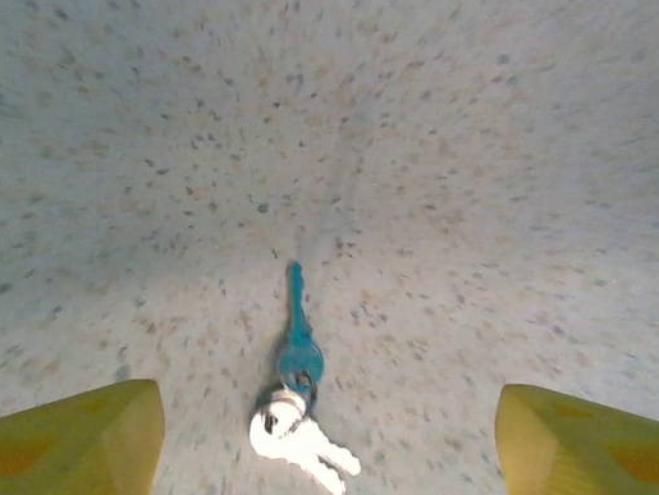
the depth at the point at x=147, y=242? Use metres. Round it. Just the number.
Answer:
0.14
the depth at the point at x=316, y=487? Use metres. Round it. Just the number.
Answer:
0.16
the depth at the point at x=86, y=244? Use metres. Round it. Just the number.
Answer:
0.14
